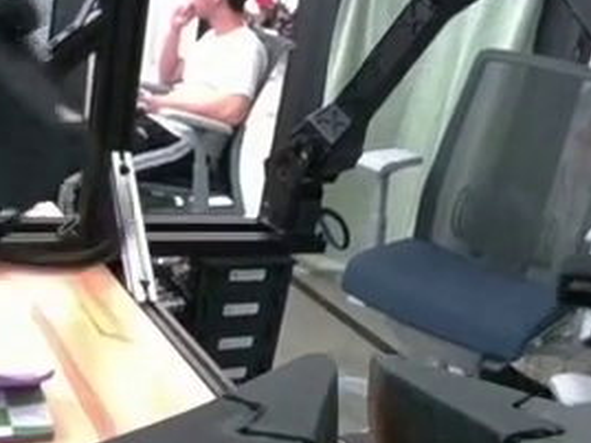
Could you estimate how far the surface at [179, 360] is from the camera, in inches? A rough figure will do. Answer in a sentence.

The z-distance from the camera to the surface at [179, 360] is 22 in.

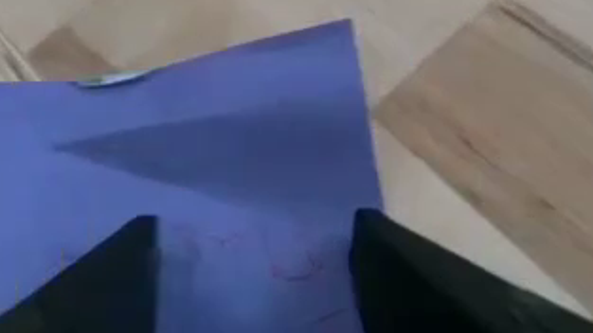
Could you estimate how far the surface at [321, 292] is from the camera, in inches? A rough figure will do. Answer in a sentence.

The z-distance from the camera to the surface at [321, 292] is 4 in.

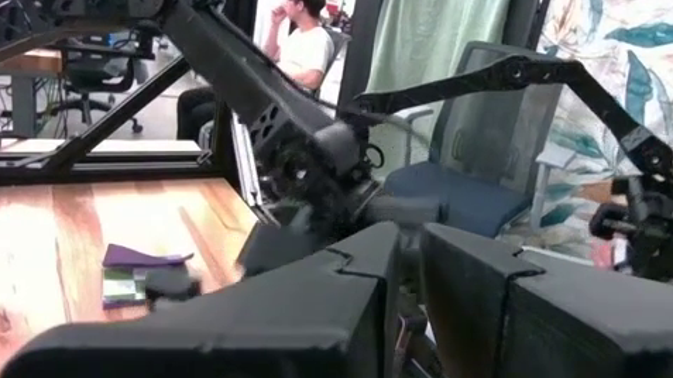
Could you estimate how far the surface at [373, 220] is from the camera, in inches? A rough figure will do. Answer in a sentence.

The z-distance from the camera to the surface at [373, 220] is 14 in.

